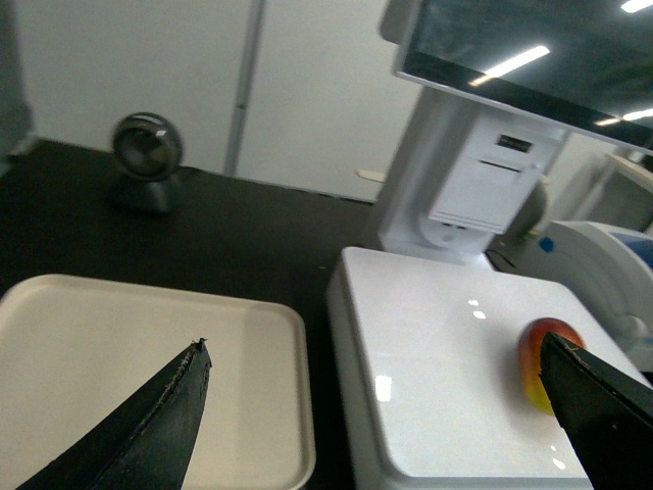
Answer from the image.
**Assuming x increases rightward, does the fruit @ [529, 346] have a larger x-coordinate than the image's centre pixel?**
Yes

**Because of the white scale @ [452, 439], which side of the frame is the safe lane, right or left?**
Left

